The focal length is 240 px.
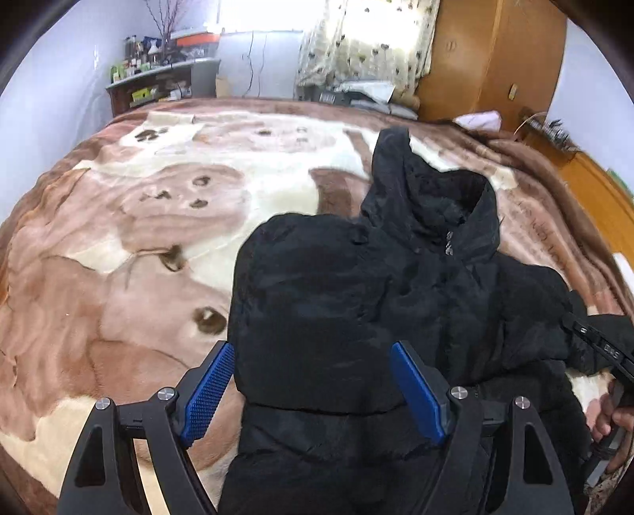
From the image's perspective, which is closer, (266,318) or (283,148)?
(266,318)

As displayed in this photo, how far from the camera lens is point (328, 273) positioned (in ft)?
0.69

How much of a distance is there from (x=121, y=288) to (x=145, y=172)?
30.2 centimetres

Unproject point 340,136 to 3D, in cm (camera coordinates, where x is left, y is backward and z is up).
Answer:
(-7.5, -62.8, 40.7)

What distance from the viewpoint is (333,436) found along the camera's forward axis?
0.520ft

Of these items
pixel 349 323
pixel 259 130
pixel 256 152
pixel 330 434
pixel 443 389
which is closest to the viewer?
pixel 443 389

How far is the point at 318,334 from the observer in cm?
19.6

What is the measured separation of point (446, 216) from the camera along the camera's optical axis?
1.185ft

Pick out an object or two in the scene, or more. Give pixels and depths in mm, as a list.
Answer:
- bed (119, 277): 243 mm
- black jacket (337, 297): 207 mm

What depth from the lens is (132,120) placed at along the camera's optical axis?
556mm

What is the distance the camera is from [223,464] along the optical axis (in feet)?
0.51

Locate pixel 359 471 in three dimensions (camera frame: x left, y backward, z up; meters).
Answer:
(-0.034, -0.141, -0.149)

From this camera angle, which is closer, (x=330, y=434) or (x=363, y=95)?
(x=330, y=434)

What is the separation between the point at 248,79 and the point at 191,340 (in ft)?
6.26

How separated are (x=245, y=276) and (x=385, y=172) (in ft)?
0.83

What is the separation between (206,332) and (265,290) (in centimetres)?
9.2

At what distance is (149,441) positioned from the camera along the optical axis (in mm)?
45

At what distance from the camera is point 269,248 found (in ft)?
0.71
